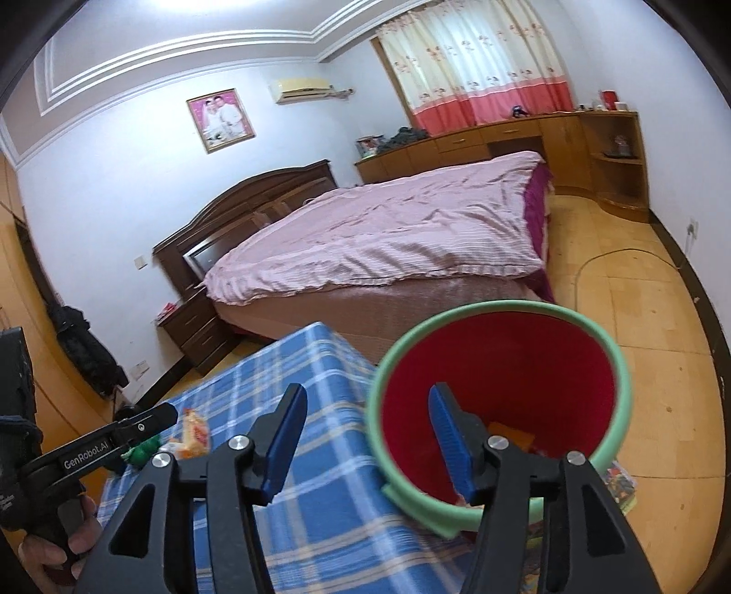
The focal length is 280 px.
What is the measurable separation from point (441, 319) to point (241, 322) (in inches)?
61.21

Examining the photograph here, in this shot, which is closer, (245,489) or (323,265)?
(245,489)

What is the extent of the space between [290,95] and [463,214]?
2.888 m

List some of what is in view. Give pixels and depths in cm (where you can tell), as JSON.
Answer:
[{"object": "snack wrapper", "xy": [194, 427], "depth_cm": 31.2}, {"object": "pink cover", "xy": [389, 238], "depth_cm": 86.3}, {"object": "blue plaid table", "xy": [293, 366], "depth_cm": 41.3}, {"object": "cable", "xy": [604, 253]}]

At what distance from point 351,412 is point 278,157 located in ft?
9.601

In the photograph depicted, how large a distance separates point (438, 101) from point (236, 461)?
336.1 cm

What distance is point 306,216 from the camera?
6.948 feet

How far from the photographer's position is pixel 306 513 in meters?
0.202

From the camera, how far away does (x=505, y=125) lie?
1982 millimetres

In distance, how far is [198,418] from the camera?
33.7 centimetres

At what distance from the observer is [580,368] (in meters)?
0.231

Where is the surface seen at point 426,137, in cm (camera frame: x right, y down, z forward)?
(67.4, -202.7, 264.2)

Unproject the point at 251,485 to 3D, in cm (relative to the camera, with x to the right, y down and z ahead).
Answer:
(-3.2, 4.7, 6.3)

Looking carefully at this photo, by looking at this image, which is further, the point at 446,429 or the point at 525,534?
the point at 446,429

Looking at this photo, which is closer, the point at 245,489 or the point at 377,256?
the point at 245,489

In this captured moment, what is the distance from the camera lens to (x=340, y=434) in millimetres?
268

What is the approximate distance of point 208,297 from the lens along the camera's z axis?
176.9cm

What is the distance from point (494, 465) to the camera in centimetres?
6.9
